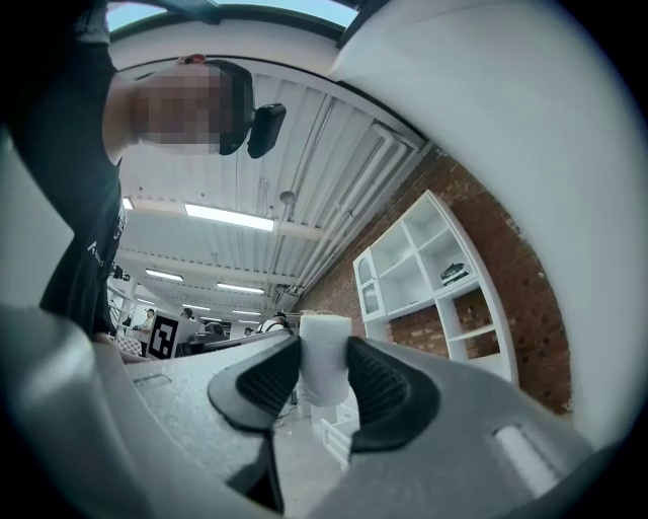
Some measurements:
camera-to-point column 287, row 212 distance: 2.3 m.
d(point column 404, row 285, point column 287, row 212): 1.9 m.
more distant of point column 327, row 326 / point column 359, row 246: Point column 359, row 246.
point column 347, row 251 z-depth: 2.5 m.
